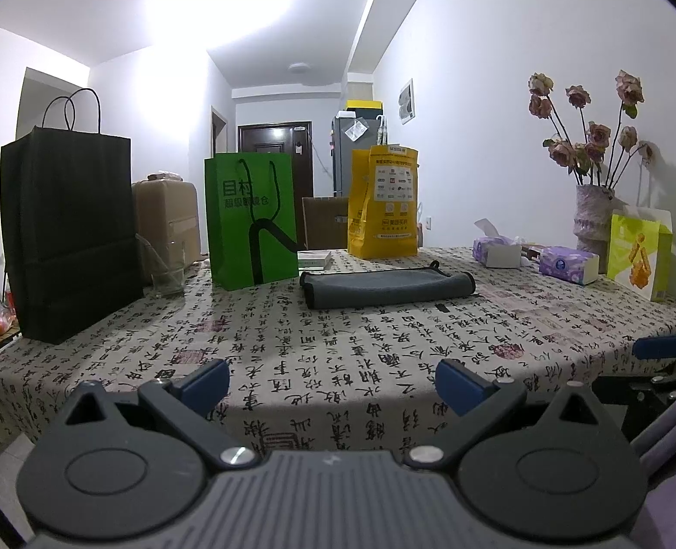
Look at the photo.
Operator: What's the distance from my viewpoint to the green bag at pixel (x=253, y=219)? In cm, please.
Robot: 62.1 centimeters
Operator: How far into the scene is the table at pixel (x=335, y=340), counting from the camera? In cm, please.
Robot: 39.3 centimeters
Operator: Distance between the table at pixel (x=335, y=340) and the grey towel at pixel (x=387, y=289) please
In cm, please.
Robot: 15.8 centimeters
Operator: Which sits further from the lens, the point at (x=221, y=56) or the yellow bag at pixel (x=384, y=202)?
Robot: The point at (x=221, y=56)
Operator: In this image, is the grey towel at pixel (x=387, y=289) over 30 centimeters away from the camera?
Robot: Yes
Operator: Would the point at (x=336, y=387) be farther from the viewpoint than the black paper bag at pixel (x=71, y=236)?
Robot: No
